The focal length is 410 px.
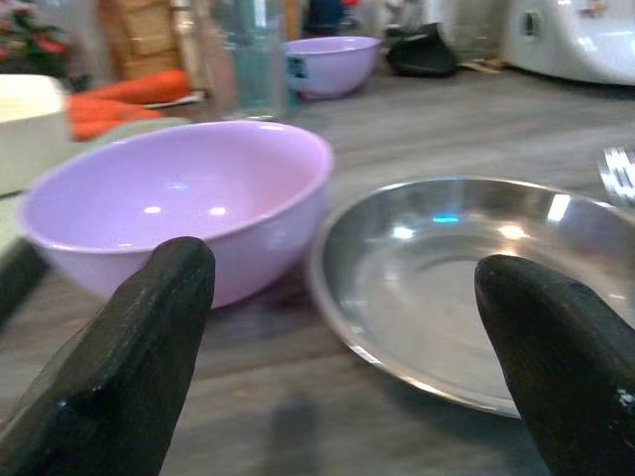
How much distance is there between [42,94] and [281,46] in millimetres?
198

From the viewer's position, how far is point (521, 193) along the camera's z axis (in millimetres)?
225

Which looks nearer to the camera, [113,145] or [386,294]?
[386,294]

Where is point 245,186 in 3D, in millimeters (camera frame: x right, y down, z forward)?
(-47, -31, 248)

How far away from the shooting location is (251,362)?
6.81 inches

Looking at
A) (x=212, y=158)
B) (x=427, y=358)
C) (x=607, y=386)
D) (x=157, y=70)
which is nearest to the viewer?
(x=607, y=386)

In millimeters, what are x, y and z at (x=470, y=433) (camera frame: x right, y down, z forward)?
(52, 69, 140)

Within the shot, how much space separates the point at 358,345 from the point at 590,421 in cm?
8.5

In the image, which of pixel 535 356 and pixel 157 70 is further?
pixel 157 70

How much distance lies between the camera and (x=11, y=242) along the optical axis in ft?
0.751

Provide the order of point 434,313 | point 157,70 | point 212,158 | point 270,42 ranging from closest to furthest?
point 434,313 < point 212,158 < point 270,42 < point 157,70

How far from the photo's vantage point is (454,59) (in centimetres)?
59.4

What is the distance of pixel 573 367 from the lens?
67 millimetres

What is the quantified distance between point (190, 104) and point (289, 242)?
456mm

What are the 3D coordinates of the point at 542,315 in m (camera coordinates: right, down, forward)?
(0.042, 0.015, 0.076)

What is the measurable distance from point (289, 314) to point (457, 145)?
9.91 inches

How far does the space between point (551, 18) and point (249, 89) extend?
362 millimetres

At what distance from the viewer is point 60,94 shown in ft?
1.020

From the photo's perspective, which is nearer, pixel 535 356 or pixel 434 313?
pixel 535 356

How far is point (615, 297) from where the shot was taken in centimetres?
18.3

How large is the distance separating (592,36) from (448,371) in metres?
0.456

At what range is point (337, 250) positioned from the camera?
19.7 cm

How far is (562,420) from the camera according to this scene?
70 mm
